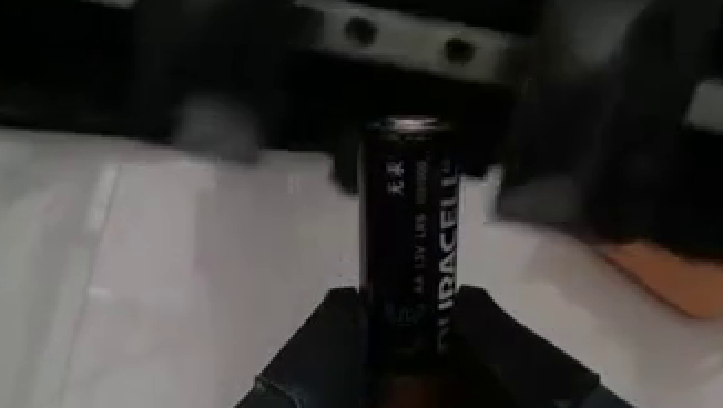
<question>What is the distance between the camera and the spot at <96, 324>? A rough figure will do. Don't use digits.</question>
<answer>thirty-nine centimetres</answer>
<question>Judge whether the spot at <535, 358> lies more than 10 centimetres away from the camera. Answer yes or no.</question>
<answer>no</answer>
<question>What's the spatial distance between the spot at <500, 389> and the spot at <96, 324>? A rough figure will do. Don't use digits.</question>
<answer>thirty-five centimetres</answer>
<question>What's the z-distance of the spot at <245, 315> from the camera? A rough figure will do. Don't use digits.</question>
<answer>forty-one centimetres</answer>
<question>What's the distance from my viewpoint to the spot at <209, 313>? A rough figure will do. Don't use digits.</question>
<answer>forty-one centimetres</answer>
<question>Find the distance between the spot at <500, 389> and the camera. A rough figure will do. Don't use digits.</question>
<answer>eight centimetres</answer>
